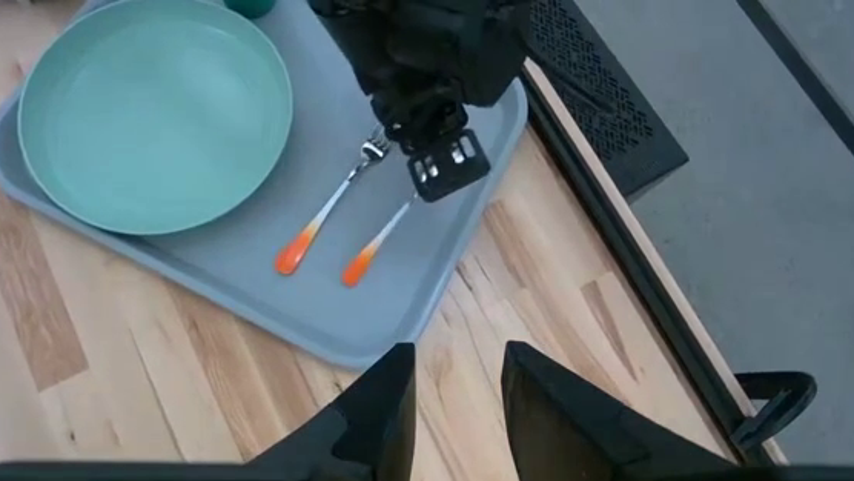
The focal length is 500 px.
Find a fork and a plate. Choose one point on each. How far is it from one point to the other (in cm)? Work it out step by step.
Fork: pixel (374, 148), depth ≈ 51.2 cm
Plate: pixel (155, 112), depth ≈ 50.5 cm
Gap across the image ≈ 22.6 cm
Depth gap = 51.2 - 50.5 = 0.7 cm
Total distance = √(gap across the image² + depth gap²) = √(22.6² + 0.7²) = 22.6 cm
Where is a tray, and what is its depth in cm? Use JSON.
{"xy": [340, 321], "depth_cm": 47.0}
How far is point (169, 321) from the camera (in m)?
0.460
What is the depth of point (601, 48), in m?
0.901
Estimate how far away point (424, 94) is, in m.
0.365
